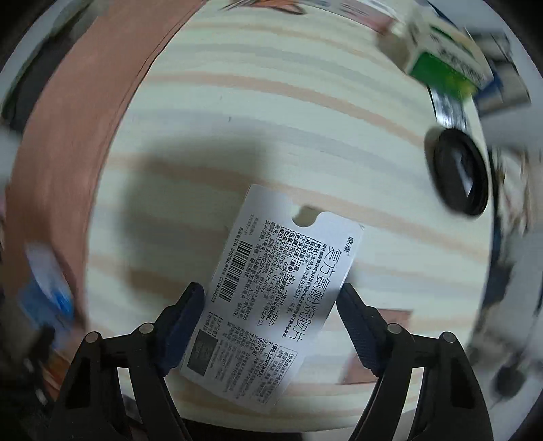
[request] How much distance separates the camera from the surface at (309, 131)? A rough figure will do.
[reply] Close to 15 cm.
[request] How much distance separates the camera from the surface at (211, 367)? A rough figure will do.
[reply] Close to 12 cm.
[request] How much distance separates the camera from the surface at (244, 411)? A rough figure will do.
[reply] Close to 13 cm.
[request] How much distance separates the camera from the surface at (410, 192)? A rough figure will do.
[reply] Close to 15 cm.
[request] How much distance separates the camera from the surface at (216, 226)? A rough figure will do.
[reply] Close to 14 cm.
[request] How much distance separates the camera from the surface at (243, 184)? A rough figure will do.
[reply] Close to 14 cm.
